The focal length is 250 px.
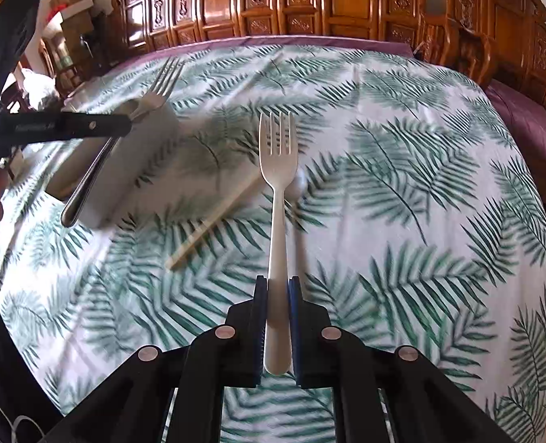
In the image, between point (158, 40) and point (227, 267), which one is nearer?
point (227, 267)

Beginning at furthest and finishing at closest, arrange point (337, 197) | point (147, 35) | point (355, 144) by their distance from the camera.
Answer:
point (147, 35)
point (355, 144)
point (337, 197)

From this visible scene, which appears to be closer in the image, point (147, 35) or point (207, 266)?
point (207, 266)

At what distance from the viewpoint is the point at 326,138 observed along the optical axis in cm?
27.9

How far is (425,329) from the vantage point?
15.0 cm

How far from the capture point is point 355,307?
169mm

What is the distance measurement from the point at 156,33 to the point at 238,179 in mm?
1654

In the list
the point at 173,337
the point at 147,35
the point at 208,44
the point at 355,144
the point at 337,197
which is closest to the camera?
the point at 173,337

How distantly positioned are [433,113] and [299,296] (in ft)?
1.20

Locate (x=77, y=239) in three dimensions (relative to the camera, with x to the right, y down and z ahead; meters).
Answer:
(-0.244, 0.022, 0.240)

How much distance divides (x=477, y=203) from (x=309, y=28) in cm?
116.4

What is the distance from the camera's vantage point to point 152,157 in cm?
30.0

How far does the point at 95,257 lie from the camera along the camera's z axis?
22.1 cm

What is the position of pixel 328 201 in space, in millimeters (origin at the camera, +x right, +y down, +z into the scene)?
(52, -18, 226)

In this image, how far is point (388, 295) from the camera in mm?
170

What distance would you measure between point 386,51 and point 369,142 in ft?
2.72

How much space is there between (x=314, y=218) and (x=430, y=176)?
144 mm

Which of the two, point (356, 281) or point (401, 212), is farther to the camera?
point (401, 212)

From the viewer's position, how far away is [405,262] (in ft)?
0.60

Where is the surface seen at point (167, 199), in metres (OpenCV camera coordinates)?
(-0.114, -0.024, 0.253)

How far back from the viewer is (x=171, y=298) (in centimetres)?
18.9

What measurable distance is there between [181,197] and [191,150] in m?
0.08

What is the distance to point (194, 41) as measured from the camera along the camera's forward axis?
1147 millimetres
